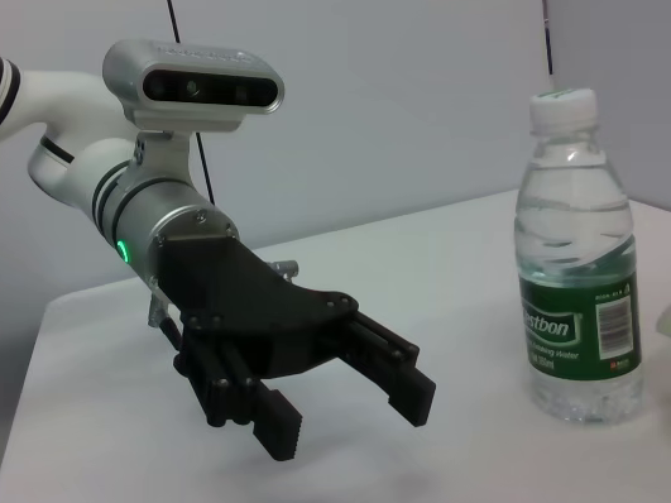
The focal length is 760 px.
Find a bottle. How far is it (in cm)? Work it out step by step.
Pixel: (574, 239)
Opposite edges: (561, 92), (591, 421)
Size in the image = sqrt((591 - 561)^2 + (421 - 92)^2) = 330 px
Physical size: about 17.7 cm
Distance from the camera = focal length * physical size / size in the image = 760 * 17.7 / 330 = 40.8 cm
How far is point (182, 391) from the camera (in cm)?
54.6
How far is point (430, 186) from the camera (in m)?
0.876
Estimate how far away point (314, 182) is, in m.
0.854
